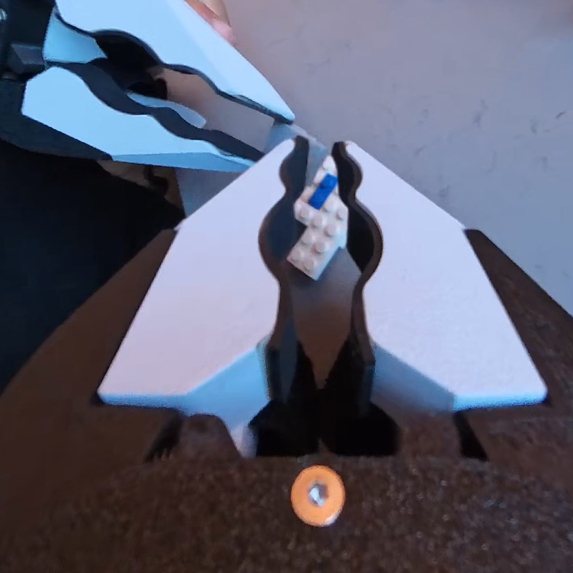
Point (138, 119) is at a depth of 0.164 meters.
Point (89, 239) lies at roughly 0.261 meters from the camera.
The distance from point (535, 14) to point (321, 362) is 0.163 meters.
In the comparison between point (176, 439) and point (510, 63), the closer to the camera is point (176, 439).
